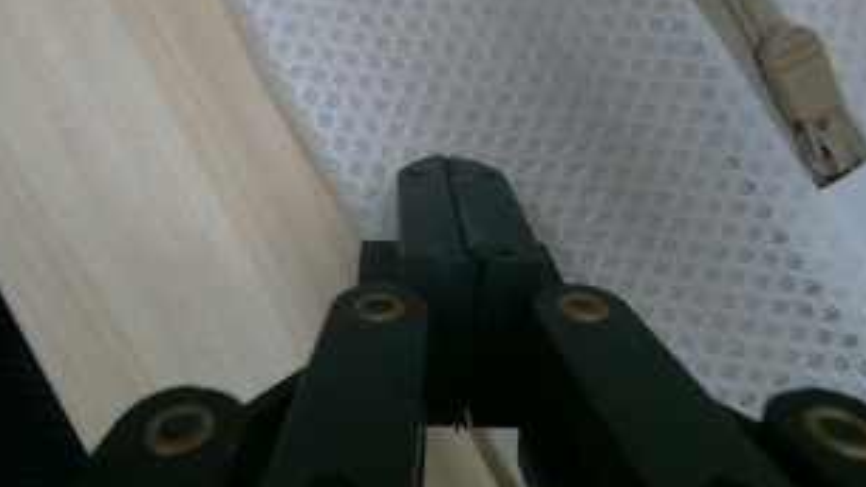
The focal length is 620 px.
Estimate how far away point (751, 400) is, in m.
0.101
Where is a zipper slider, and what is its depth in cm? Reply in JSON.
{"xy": [796, 63], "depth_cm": 11.0}
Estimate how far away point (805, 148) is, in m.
0.111
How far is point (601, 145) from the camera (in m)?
0.112
